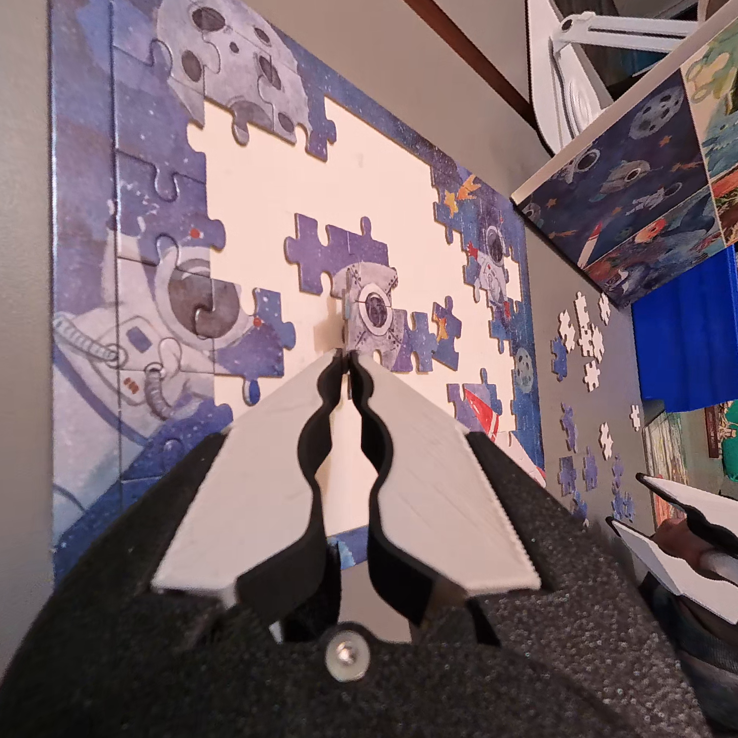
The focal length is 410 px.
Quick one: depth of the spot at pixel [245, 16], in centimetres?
15.9 centimetres.
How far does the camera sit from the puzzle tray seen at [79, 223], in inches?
4.3 inches.
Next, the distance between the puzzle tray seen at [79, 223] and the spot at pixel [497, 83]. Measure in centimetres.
33.8 centimetres.
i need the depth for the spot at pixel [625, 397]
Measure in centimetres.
50.6 centimetres.
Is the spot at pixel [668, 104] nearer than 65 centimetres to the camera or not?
Yes.
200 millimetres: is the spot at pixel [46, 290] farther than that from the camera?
No.
